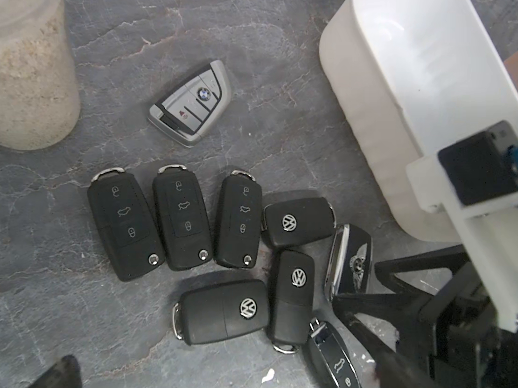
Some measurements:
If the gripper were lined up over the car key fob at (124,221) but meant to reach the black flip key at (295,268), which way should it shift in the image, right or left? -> right
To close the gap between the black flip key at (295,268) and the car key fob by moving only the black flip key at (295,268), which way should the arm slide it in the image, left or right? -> left
